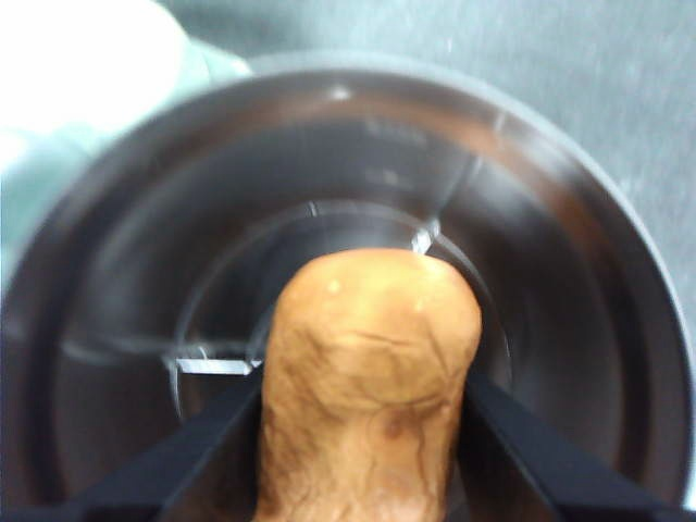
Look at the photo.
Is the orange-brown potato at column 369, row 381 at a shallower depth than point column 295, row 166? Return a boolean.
True
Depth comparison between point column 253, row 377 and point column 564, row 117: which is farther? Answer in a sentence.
Point column 564, row 117 is the farther one.
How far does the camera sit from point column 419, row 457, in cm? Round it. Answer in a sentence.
Point column 419, row 457 sits about 9 cm away.
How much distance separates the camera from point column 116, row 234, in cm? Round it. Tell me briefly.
Roughly 12 cm.
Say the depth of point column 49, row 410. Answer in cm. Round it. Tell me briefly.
Looks like 12 cm.
